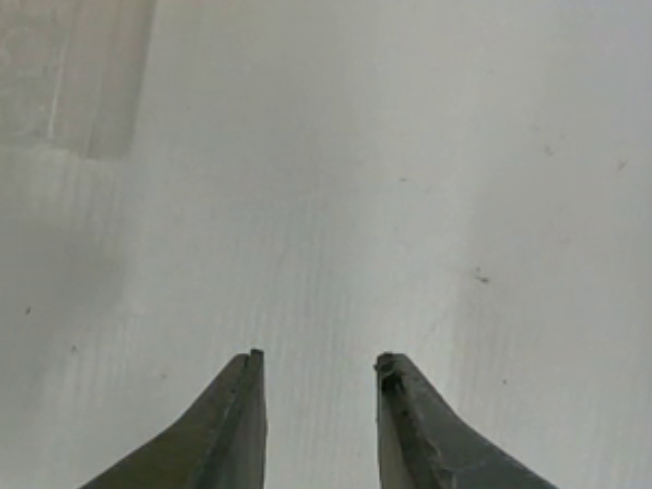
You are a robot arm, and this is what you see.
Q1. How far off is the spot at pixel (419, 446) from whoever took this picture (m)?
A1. about 0.099 m

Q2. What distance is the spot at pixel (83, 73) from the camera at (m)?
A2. about 0.295 m

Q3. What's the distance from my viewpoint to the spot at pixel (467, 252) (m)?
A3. about 0.297 m

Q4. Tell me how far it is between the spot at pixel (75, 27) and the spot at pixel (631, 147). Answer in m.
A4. about 0.197 m

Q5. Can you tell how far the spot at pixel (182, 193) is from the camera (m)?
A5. about 0.297 m

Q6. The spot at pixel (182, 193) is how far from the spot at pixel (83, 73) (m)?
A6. about 0.053 m

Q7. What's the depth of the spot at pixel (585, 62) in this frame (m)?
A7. about 0.299 m

